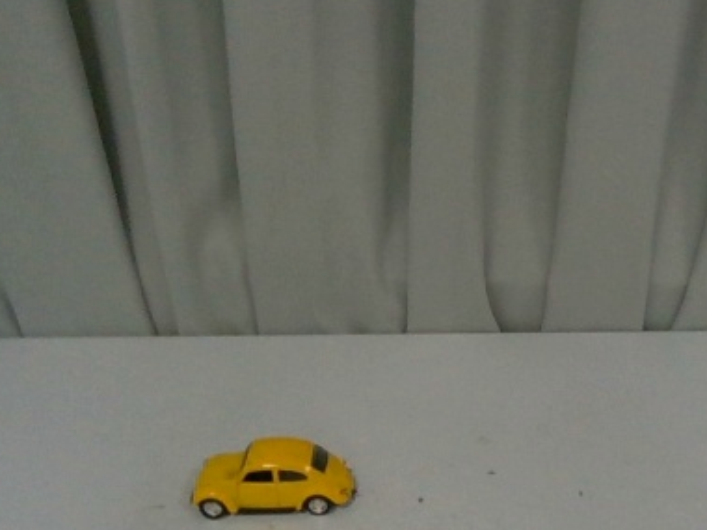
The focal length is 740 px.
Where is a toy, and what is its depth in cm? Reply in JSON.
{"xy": [280, 473], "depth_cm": 46.0}
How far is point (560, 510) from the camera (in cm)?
49.6
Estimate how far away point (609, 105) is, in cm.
55.8
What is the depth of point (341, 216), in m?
0.619
